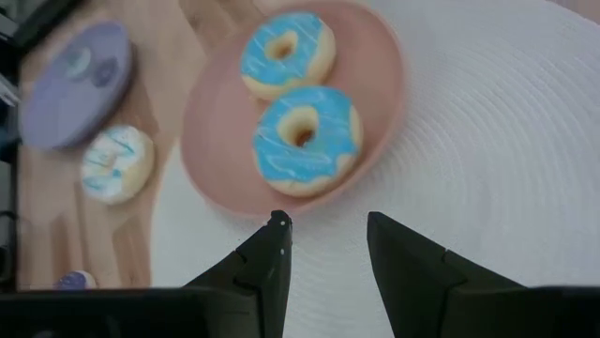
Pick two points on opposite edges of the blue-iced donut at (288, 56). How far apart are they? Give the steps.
True span ≈ 7.9 cm
Edge pixels: (241, 69), (334, 38)
Span in the image = √((334 − 241)² + (69 − 38)²) = 98 px
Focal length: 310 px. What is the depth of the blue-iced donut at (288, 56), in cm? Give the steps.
Depth = focal length × true span ÷ span in the image = 310 × 7.9 ÷ 98 = 25.0 cm
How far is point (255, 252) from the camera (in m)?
0.07
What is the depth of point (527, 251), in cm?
16.4
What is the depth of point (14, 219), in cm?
38.7
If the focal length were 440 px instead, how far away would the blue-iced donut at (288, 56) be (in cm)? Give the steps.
Depth = focal length × true span ÷ span in the image = 440 × 7.9 ÷ 98 = 35.5 cm
